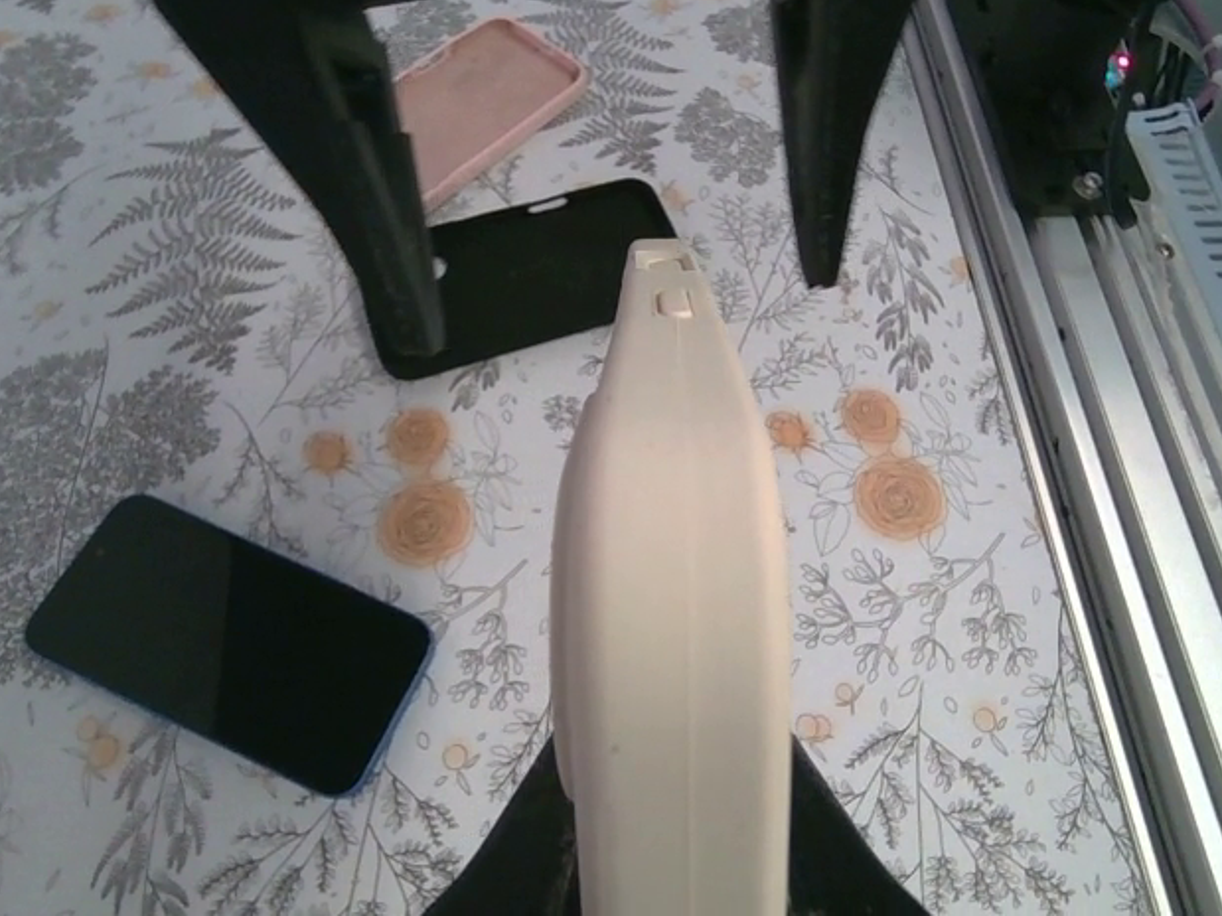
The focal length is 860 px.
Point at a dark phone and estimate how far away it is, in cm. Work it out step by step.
Position in the image: (241, 644)
Edges: (187, 727), (272, 551)
Span in the image = √((272 - 187)² + (727 - 551)²) = 195 px
Physical span ≈ 7.0 cm
Depth = focal length × physical span / span in the image = 860 × 7.0 / 195 = 30.9 cm
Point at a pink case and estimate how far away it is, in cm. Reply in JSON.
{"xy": [496, 81], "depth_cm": 47.4}
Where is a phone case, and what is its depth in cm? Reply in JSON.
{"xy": [532, 259], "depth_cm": 41.9}
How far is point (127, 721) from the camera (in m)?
0.32
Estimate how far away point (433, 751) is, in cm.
31.9
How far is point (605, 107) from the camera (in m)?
0.47
